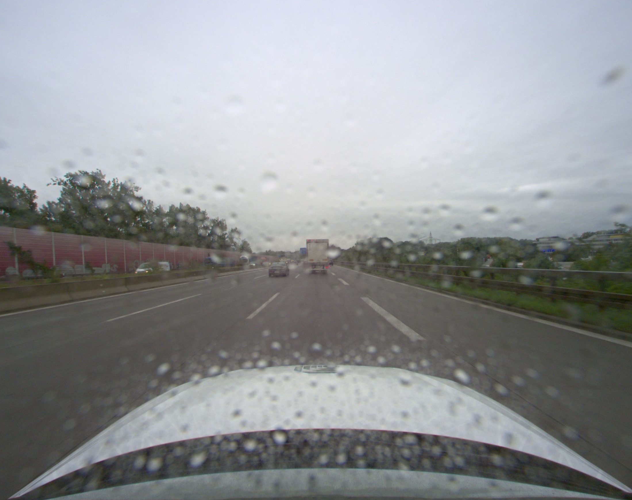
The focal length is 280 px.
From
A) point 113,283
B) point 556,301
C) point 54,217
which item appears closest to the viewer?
point 556,301

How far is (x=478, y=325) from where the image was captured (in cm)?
628

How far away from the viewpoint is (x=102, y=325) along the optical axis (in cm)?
688

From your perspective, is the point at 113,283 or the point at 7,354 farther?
the point at 113,283

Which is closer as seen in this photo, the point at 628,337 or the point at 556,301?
the point at 628,337

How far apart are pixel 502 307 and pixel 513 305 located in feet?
0.98

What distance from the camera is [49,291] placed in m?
10.8

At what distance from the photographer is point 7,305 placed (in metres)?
9.23

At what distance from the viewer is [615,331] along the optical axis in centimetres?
544

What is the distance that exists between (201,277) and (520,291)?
23455mm

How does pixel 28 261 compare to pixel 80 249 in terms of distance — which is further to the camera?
pixel 80 249

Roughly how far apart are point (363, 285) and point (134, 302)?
11.8 m

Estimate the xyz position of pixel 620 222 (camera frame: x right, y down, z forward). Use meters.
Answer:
(14.21, -1.25, 13.20)

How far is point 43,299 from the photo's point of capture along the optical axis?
10.5m

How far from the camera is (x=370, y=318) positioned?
23.7 ft

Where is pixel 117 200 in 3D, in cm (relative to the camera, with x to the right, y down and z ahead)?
(-5234, -1269, 7320)

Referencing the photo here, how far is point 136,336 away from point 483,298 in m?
10.6

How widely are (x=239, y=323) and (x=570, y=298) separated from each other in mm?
8215

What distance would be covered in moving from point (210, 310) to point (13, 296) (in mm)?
7157

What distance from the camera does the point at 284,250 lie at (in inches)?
1220

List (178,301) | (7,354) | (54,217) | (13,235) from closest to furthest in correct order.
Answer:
(7,354), (178,301), (13,235), (54,217)

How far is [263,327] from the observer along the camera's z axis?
6.49 metres

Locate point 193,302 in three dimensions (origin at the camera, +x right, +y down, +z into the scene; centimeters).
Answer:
(-486, 205, 1090)
